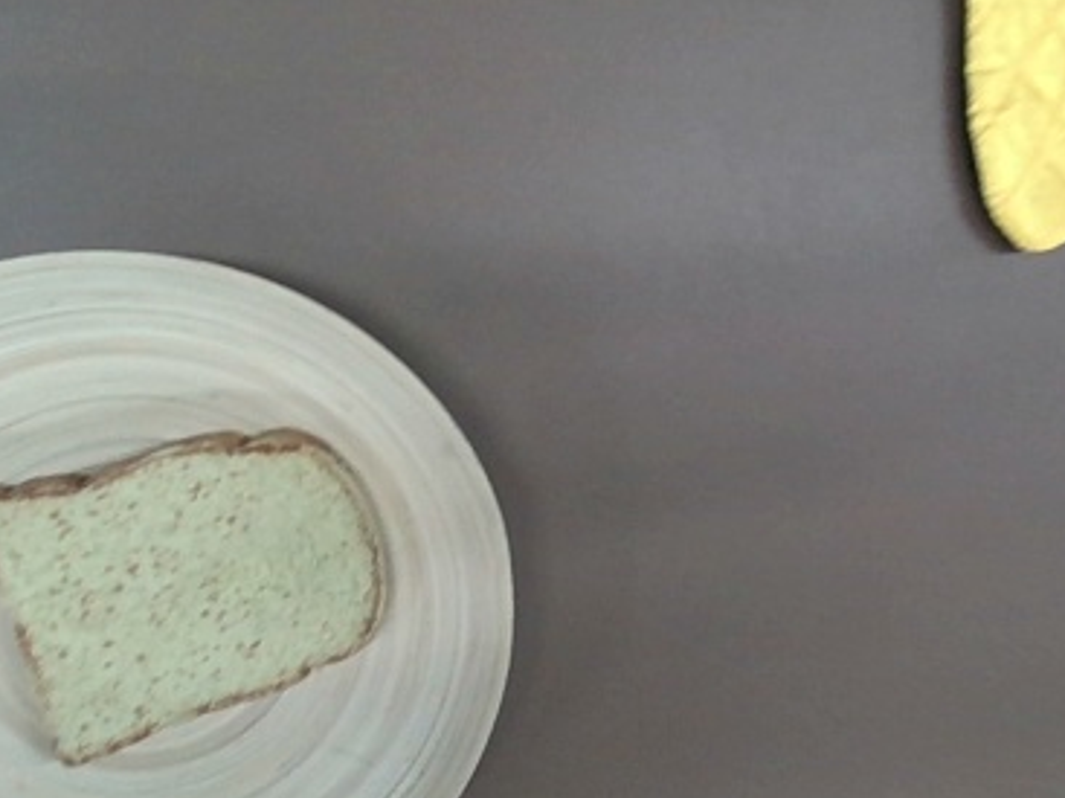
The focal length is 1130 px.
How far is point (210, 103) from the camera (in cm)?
45.5
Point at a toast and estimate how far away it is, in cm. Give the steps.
Pixel: (178, 590)
Edges: (16, 631), (366, 498)
Size in pixels = √((366 − 16)² + (631 − 498)²) = 374 px
Actual size ≈ 14.2 cm
Depth = focal length × actual size ÷ size in pixels = 1130 × 14.2 ÷ 374 = 42.9 cm
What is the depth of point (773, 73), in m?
0.548
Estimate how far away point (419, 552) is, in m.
0.491
